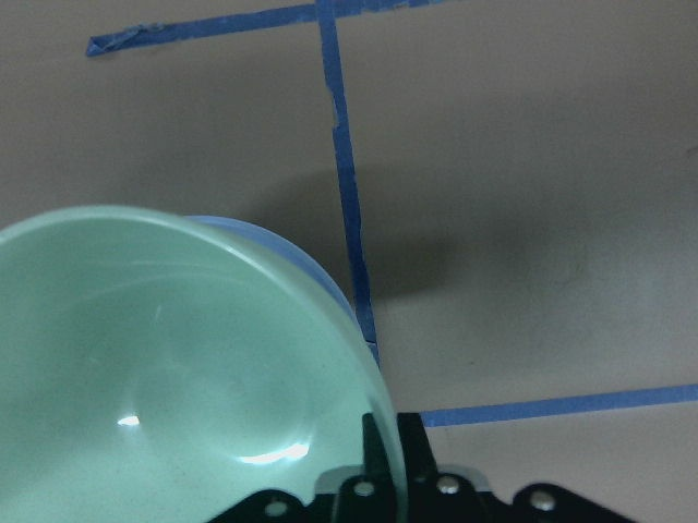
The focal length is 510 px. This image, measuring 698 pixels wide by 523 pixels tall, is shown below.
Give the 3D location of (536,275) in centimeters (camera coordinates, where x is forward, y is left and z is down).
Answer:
(28.6, -10.0, 0.8)

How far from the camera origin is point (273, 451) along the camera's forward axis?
0.639ft

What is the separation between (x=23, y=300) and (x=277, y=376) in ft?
0.292

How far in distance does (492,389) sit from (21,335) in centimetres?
23.5

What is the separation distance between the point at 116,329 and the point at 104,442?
4.2cm

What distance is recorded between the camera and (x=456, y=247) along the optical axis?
285 mm

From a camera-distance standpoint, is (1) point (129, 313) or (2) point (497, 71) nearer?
(1) point (129, 313)

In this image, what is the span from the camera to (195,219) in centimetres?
28.5

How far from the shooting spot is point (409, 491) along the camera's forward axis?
111mm

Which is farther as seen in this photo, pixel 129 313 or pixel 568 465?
pixel 568 465

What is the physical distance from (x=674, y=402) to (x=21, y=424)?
0.324 meters

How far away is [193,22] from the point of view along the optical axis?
0.274 metres

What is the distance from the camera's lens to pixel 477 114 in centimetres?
27.4

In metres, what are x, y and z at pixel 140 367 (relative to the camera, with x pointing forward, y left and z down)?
(0.192, 0.082, 0.041)

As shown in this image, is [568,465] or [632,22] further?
[568,465]

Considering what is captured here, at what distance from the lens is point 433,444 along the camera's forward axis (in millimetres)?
300

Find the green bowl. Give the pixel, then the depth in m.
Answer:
(164, 371), 0.193 m

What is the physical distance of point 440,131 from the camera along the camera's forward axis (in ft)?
0.906
